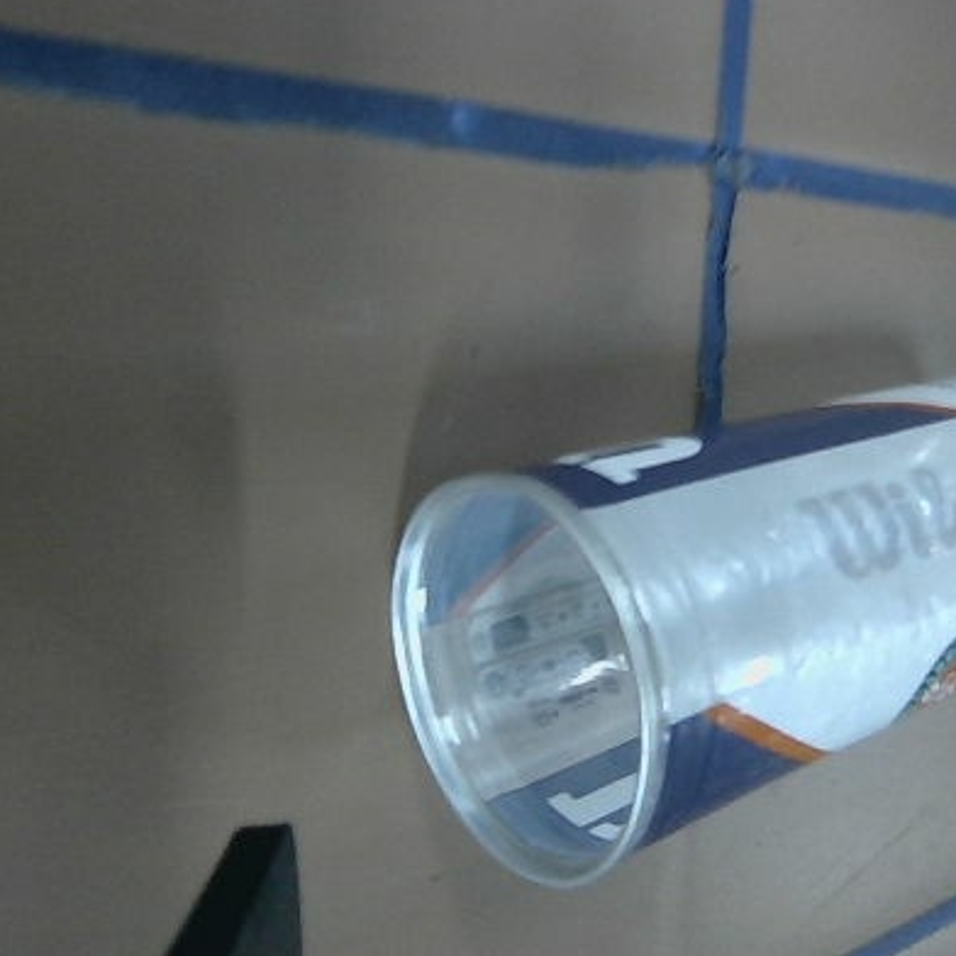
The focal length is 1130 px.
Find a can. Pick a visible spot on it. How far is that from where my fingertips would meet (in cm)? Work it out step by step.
Where the fingertips would meet: pixel (632, 845), depth ~ 16.0 cm
Can: pixel (640, 630), depth ~ 18.4 cm
Ahead = object depth - fingertip depth = 18.4 - 16.0 = 2.4 cm
Right of the fingertips ~ 0.3 cm
Down from the fingertips ~ -2.6 cm
Total distance = sqrt(ahead**2 + right**2 + down**2) = sqrt(2.4**2 + 0.3**2 + (-2.6)**2) = 3.6 cm
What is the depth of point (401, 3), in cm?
21.8
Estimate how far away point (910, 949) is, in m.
0.380
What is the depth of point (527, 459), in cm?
25.2
